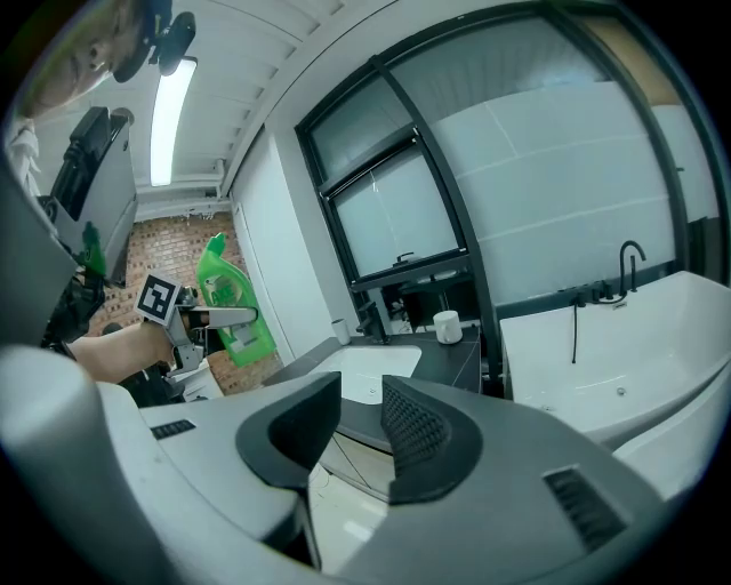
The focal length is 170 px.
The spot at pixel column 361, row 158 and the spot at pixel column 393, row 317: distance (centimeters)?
125.0 cm or so.

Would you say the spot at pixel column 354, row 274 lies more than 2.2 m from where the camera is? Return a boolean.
False

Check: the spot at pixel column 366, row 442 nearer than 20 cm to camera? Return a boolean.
False

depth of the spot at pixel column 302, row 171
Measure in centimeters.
About 123.6 cm from the camera.

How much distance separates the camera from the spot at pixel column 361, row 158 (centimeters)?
It's 101.1 cm away.

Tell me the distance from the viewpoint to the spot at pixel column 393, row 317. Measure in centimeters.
Approximately 145.4 cm.

